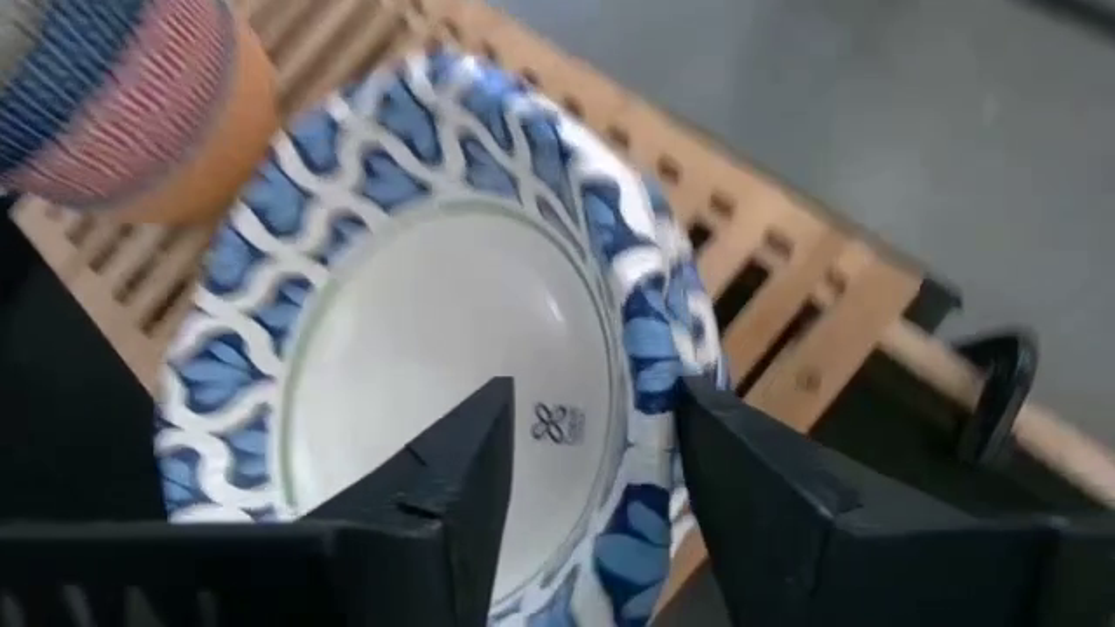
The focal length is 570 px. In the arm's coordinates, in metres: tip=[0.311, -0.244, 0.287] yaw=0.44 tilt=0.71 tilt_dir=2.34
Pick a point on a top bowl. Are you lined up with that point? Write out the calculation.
Top bowl: at (654, 331)
Spot straight below the gripper: (618, 413)
Error right in the picture ≈ 0.009 m
Error up in the picture ≈ 0.016 m
Picture right, in the arm's axes = (cos(yaw), sin(yaw)) = (cos(0.44), sin(0.44)) = (0.905, 0.426)
Picture up, in the arm's axes = (-sin(yaw), cos(yaw)) = (-0.426, 0.905)
Move = error right × picture right + error up × picture up = 0.009 × (0.905, 0.426) + 0.016 × (-0.426, 0.905) = (0.001, 0.018) m
New position = tip + move = (0.311, -0.244) + (0.001, 0.018) = (0.312, -0.226) m
Distance to move = √(0.001² + 0.018²) = 0.018 m
Lined up (within 0.02 m)? 0.018 < 0.02, so yes
